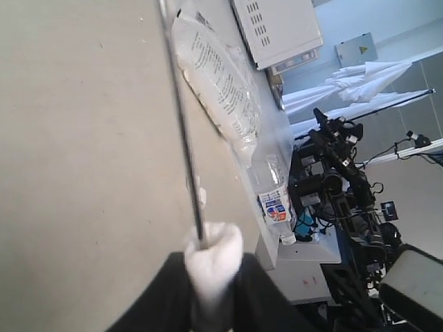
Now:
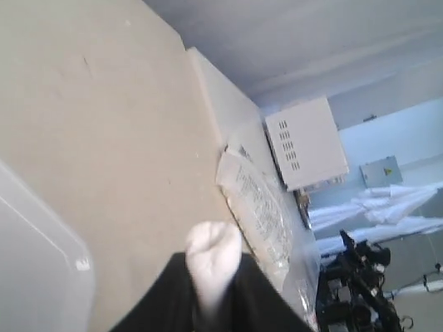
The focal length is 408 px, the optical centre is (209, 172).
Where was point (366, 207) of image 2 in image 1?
[341, 86]
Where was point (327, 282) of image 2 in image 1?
[300, 160]
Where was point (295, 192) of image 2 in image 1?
[266, 72]
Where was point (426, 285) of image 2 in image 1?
[397, 152]
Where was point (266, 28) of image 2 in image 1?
out of view
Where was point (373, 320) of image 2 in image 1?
[344, 190]
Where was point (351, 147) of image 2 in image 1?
[326, 24]
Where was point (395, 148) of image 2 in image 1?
[371, 22]
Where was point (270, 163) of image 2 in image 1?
[237, 40]
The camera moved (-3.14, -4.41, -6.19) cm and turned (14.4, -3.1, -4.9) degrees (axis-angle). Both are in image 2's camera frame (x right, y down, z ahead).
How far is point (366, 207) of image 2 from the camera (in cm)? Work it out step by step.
Match in image 1: (341, 86)
Lens distortion: small
Corrected for the turn = (341, 86) rotated by (-14.4, 3.1, 4.9) degrees = (366, 202)
Shift in y = 202 - 207 = -5 px, too small to triangulate
Estimated depth: about 344.4 cm
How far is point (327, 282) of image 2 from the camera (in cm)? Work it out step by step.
Match in image 1: (300, 160)
Lens distortion: small
Corrected for the turn = (300, 160) rotated by (-14.4, 3.1, 4.9) degrees = (323, 274)
Shift in y = 274 - 282 = -8 px, too small to triangulate
Estimated depth: about 183.3 cm
